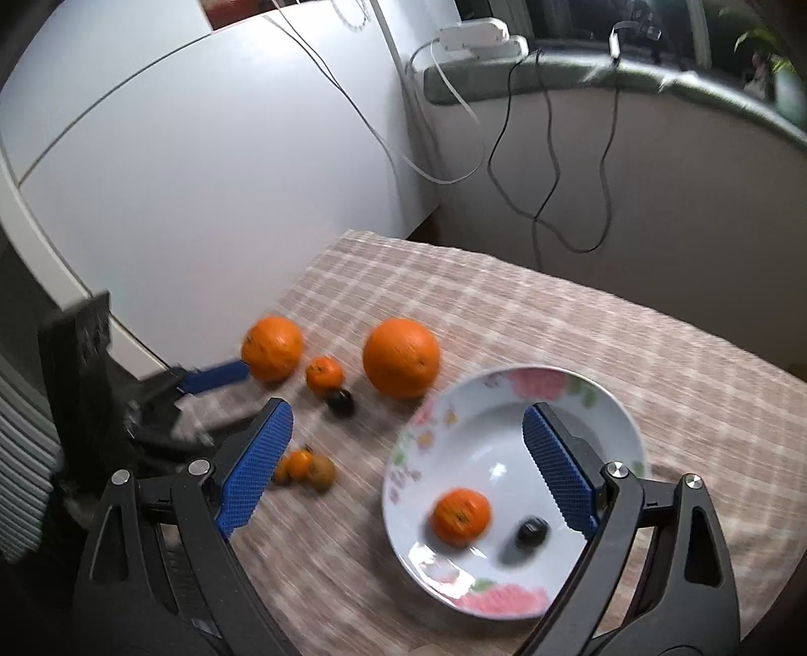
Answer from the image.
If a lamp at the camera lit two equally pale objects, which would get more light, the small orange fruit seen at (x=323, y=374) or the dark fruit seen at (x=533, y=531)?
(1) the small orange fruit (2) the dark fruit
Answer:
(2) the dark fruit
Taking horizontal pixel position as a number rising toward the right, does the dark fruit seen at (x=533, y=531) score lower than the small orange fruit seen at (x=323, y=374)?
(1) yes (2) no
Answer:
(2) no
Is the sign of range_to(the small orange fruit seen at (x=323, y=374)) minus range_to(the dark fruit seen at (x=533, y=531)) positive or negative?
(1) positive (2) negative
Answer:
(1) positive
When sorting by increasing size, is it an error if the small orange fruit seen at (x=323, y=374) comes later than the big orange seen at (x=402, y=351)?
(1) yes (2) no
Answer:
(1) yes
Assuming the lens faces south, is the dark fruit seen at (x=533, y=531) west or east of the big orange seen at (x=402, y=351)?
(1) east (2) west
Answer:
(2) west
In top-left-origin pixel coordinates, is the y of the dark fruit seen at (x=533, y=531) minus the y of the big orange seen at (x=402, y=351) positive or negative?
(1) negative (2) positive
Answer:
(2) positive
